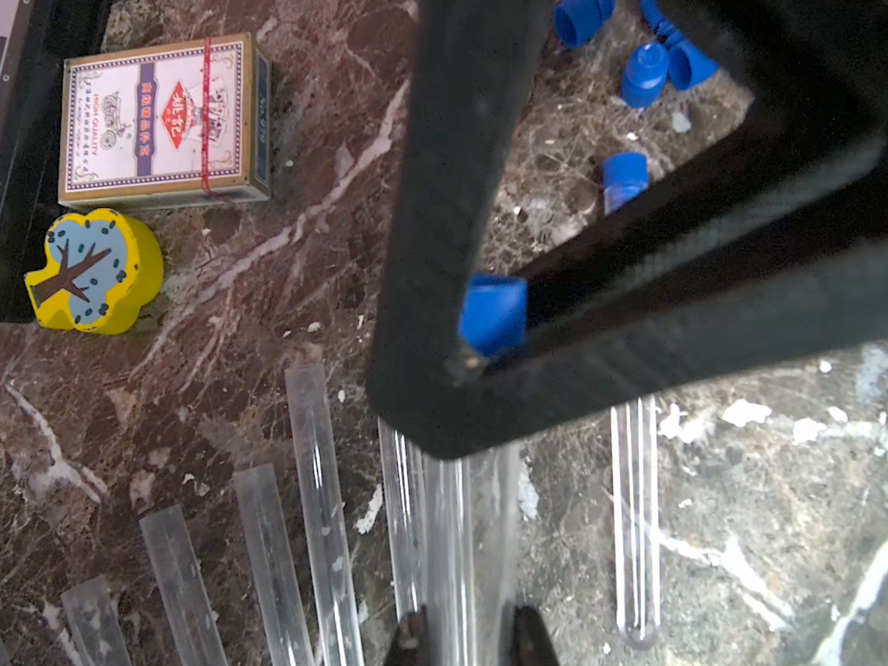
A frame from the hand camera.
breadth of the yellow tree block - 50 mm.
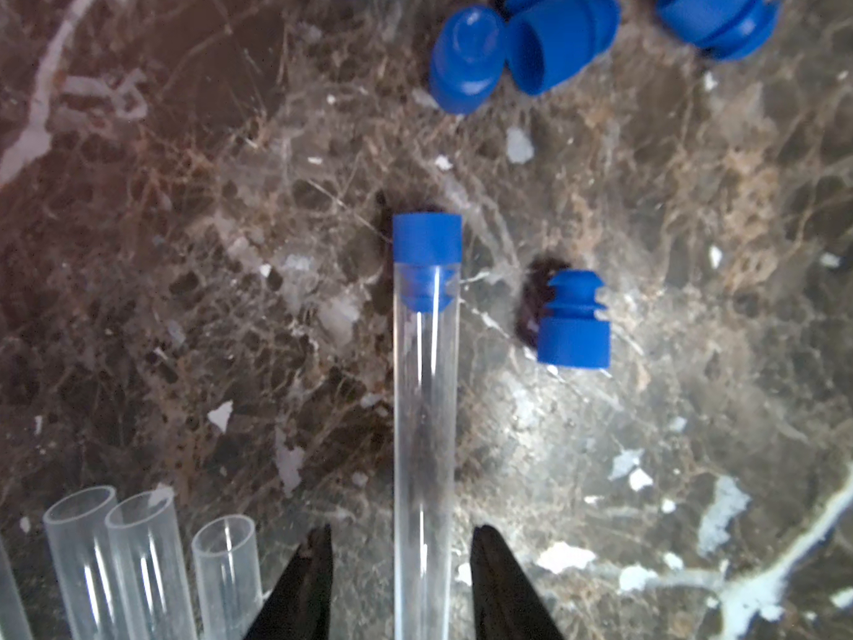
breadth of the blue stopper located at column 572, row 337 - 13 mm.
